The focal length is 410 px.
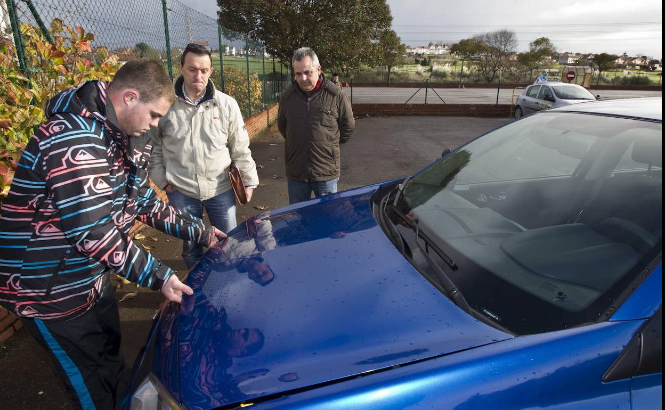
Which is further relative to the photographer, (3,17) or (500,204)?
(3,17)

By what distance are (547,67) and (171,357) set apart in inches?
1752

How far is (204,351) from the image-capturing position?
4.45 ft

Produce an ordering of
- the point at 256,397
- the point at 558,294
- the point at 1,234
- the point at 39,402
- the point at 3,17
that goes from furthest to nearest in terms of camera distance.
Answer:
the point at 3,17 → the point at 39,402 → the point at 1,234 → the point at 558,294 → the point at 256,397

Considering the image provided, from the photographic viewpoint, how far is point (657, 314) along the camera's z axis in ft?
3.81

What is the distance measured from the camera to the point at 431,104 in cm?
1684

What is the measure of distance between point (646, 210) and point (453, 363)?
1.01m

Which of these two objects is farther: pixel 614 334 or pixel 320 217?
pixel 320 217

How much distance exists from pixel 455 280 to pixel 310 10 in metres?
14.2

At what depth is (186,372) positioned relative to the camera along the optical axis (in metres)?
1.32

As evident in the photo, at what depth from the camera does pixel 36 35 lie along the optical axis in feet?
9.69

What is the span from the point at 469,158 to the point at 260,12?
13451 millimetres

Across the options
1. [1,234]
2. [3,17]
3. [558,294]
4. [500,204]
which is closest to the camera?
[558,294]

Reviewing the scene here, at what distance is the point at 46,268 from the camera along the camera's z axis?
1.65m

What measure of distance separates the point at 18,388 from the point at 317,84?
2832mm

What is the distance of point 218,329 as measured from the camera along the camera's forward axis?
4.67 feet

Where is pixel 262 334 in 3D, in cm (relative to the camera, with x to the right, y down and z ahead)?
(-23, 42, 134)

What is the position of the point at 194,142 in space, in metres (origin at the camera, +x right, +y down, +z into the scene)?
(-0.93, -0.42, 2.77)

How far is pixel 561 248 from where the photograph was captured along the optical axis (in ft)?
5.11

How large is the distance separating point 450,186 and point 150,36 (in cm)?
442

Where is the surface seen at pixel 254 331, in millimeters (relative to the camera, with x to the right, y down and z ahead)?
(-257, 419, 1363)

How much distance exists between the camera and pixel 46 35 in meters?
3.20

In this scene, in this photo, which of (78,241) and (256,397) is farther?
(78,241)
